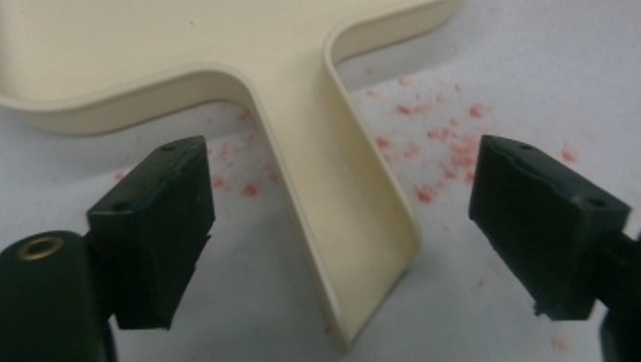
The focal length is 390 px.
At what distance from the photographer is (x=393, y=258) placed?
0.367 ft

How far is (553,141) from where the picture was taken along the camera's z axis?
0.419ft

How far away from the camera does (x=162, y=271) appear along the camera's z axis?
7.0cm

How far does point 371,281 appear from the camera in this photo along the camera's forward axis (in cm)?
10.9

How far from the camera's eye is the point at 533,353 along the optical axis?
102mm

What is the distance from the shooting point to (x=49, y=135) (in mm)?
126

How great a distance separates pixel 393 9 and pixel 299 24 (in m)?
0.04

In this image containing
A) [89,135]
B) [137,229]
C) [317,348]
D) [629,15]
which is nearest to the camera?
[137,229]

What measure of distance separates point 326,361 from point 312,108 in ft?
0.25

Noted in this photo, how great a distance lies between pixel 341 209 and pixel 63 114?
0.271ft

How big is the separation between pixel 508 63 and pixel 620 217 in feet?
0.30

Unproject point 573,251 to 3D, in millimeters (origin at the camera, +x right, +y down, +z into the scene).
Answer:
(44, 12, 67)

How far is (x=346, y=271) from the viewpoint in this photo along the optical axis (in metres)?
0.11

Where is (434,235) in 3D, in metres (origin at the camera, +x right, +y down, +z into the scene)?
(0.034, 0.016, 0.115)

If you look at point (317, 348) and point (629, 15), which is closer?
point (317, 348)

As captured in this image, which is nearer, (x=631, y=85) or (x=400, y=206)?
(x=400, y=206)

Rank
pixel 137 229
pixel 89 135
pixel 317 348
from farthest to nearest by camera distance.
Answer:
pixel 89 135 > pixel 317 348 > pixel 137 229

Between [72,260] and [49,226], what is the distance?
0.222 feet

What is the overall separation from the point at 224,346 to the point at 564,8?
0.17 meters

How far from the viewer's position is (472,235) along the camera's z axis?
115 mm

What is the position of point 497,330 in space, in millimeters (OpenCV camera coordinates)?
(48, 41, 104)

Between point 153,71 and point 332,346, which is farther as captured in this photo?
point 153,71

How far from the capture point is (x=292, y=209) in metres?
0.11
